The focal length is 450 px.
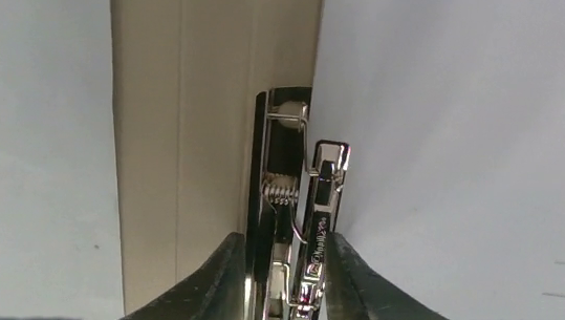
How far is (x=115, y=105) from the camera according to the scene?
140 mm

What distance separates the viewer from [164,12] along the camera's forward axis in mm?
133

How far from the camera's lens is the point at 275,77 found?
0.443 feet

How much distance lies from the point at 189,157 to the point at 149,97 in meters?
0.022

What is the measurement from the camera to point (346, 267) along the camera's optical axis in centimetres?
10.7

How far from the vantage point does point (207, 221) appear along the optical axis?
149 mm

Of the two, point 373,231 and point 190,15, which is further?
point 373,231

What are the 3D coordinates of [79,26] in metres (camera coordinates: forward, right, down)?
(0.134, -0.059, -0.039)

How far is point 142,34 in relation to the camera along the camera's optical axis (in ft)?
0.440

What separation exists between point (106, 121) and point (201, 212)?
41 mm

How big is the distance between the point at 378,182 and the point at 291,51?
0.050 m

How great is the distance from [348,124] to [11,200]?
0.373ft

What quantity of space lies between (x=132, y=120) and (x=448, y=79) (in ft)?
0.320

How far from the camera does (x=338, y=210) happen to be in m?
0.146

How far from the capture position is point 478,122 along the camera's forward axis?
0.466 ft

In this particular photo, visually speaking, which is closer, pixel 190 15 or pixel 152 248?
pixel 190 15

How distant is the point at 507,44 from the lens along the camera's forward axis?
0.136m

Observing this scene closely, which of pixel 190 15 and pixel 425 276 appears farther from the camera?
pixel 425 276

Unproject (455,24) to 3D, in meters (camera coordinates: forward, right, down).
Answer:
(0.134, 0.051, -0.039)

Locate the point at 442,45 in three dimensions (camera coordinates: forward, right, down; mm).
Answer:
(136, 48, -34)

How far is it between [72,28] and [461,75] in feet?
0.382
